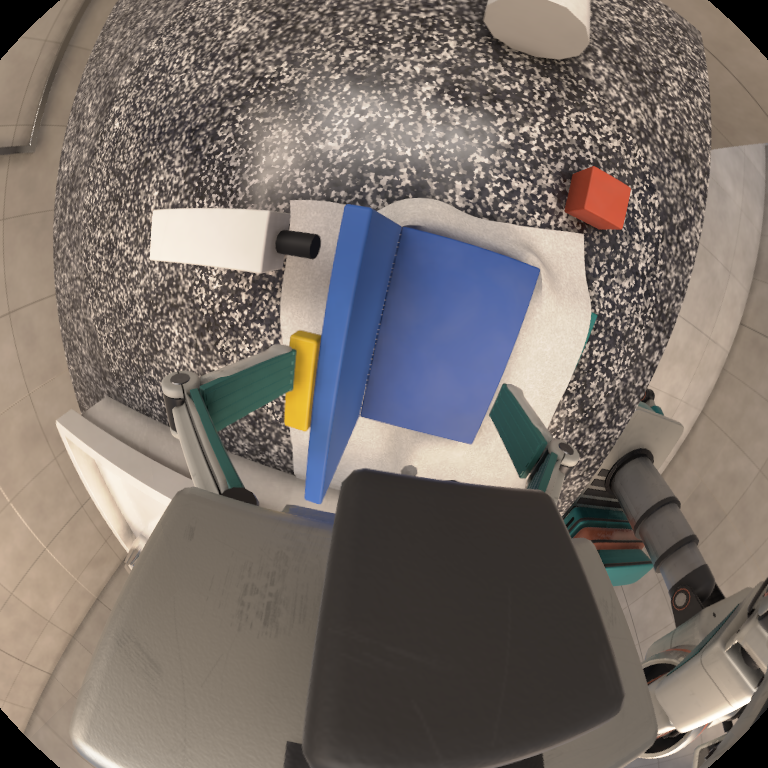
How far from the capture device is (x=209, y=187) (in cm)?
28.4

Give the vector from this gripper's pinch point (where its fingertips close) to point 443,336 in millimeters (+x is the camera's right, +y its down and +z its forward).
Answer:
(53, -41, 103)

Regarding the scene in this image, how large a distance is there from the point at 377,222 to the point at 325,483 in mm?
174

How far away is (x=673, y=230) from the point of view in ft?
0.727

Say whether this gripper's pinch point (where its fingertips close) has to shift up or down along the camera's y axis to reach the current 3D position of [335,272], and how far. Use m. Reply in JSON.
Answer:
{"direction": "up", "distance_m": 0.050}

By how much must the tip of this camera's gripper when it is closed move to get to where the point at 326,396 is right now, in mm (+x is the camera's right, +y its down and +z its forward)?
(-35, 10, -4)

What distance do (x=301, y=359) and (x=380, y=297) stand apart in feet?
0.339

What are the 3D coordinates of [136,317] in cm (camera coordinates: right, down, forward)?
(-41.7, -11.2, 38.3)

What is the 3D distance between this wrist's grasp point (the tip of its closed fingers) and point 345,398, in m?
0.042

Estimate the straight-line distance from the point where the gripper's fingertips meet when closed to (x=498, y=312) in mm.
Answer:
147

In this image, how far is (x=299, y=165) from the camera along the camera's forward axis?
26.8 cm

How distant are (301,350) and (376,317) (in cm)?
10.4

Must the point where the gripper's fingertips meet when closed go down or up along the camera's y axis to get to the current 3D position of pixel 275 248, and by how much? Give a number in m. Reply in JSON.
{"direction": "up", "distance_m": 0.101}

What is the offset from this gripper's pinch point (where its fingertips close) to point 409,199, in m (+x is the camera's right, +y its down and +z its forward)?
(0.024, -0.185, 0.096)

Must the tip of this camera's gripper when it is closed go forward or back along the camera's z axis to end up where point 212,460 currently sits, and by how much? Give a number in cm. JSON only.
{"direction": "back", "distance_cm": 9.7}

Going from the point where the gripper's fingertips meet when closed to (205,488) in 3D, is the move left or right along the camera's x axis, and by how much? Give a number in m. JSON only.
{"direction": "left", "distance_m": 0.054}

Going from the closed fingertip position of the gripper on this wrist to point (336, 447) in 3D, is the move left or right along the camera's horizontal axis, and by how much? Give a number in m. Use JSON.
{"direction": "left", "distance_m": 0.037}

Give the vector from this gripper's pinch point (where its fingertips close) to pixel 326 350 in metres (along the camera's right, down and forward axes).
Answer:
(-0.033, -0.014, -0.016)

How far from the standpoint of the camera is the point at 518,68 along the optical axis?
0.178m

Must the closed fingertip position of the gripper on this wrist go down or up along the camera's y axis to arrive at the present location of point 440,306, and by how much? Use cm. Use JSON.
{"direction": "up", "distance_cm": 6.7}
